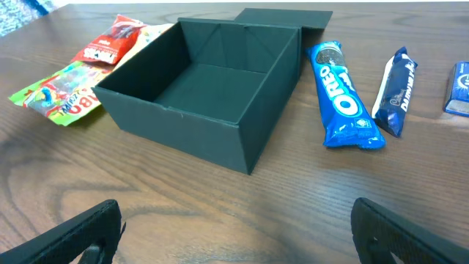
Is a left pan the correct fix for the blue Oreo packet @ (x=352, y=129) being off-centre?
Answer: No
Where, right or left, would the blue Oreo packet @ (x=352, y=129) be in a top-bottom flipped copy of the picture?
Answer: Right
